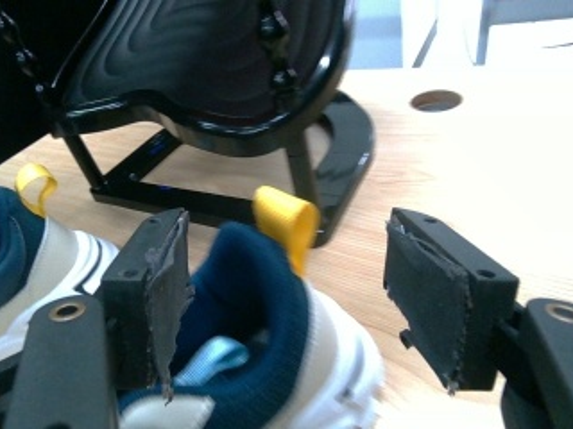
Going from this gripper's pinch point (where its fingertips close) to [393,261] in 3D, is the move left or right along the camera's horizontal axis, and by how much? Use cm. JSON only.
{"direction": "right", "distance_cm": 2.8}

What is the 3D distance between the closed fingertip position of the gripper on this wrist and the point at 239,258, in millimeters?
48

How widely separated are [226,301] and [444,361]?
110mm

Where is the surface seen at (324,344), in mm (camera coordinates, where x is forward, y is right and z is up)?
(163, 16, -54)

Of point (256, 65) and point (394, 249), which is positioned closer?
point (394, 249)

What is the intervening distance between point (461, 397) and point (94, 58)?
39.0 cm

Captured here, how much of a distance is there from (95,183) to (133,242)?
35.2cm

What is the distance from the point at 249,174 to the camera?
0.378m

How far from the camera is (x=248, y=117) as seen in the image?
9.17 inches

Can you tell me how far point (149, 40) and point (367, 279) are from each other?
0.269m

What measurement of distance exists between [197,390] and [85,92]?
307 millimetres

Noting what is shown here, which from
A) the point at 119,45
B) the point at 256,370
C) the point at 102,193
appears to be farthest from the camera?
the point at 102,193

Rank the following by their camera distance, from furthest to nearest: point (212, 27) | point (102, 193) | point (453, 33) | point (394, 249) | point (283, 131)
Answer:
point (453, 33)
point (102, 193)
point (212, 27)
point (283, 131)
point (394, 249)

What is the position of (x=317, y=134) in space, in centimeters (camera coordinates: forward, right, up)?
(40.8, 3.2, 8.3)

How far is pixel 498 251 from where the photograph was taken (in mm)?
254

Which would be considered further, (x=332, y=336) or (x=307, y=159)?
(x=307, y=159)

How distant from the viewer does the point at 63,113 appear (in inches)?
12.03

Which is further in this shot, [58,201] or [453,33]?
[453,33]

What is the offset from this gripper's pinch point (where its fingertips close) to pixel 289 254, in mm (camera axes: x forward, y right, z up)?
(35, 2, -9)

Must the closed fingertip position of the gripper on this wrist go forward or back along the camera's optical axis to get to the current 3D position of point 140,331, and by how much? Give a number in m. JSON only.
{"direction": "back", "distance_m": 0.043}

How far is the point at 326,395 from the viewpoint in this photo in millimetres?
165

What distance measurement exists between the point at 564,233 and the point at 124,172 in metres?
0.384

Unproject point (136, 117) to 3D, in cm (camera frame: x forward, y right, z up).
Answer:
(28.8, -11.4, 7.4)

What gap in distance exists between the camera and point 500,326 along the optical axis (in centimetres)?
7.2

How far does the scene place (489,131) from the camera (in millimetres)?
354

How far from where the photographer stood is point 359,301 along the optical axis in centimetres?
24.4

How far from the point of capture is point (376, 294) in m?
0.246
